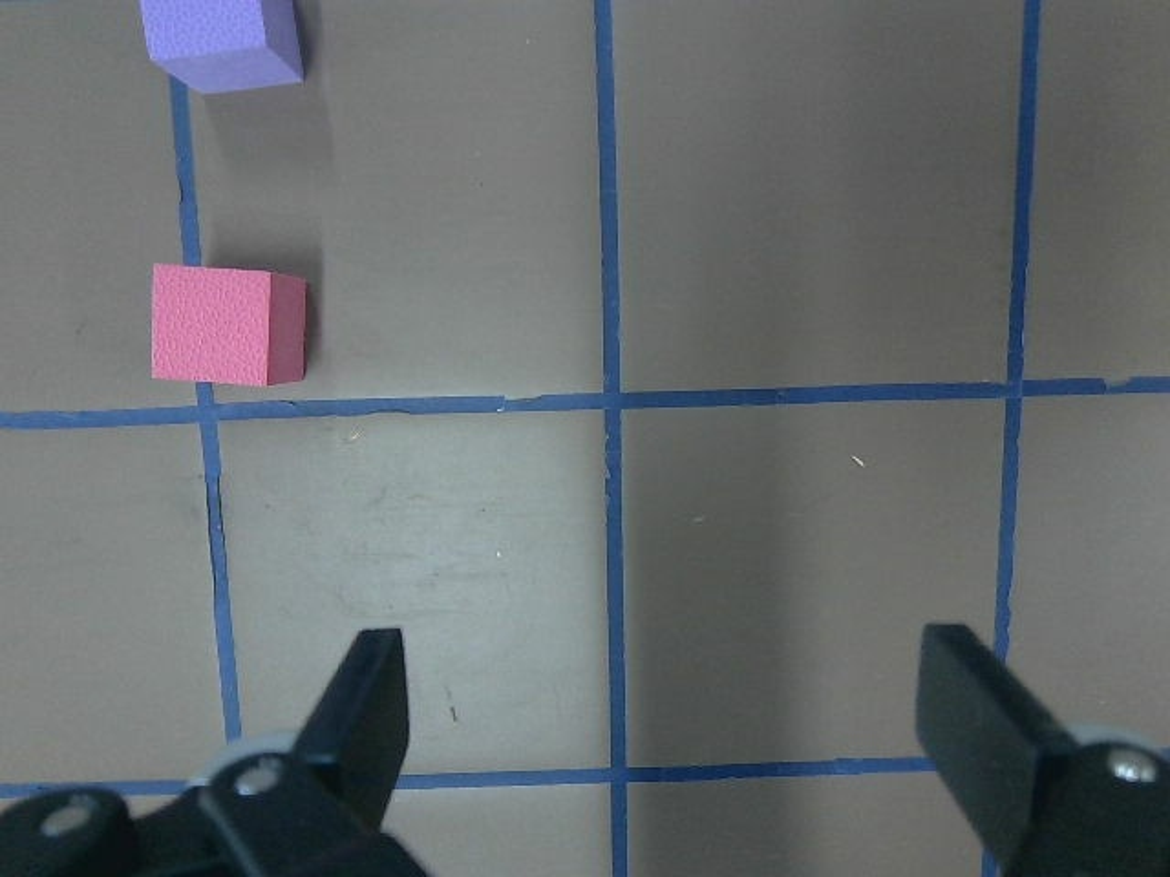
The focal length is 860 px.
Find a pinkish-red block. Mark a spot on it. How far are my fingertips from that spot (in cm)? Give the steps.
Where the fingertips would meet: pixel (661, 643), depth ≈ 15.9 cm
Pinkish-red block: pixel (225, 324), depth ≈ 44.1 cm
Ahead = object depth - fingertip depth = 44.1 - 15.9 = 28.2 cm
Right of the fingertips ≈ -20.4 cm
Down from the fingertips ≈ -9.6 cm
Distance = sqrt(ahead^2 + right^2 + down^2) = sqrt(28.2^2 + (-20.4)^2 + (-9.6)^2) = 36.1 cm
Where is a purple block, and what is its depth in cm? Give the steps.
Pixel: (212, 44)
Edges: (148, 46), (298, 46)
Size in the image = 298 - 148 = 150 px
Actual size ≈ 7.7 cm
Distance from the camera = focal length * actual size / size in the image = 860 * 7.7 / 150 = 44.1 cm
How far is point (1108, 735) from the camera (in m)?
0.545
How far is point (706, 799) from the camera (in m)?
0.546
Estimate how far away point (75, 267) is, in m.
0.492
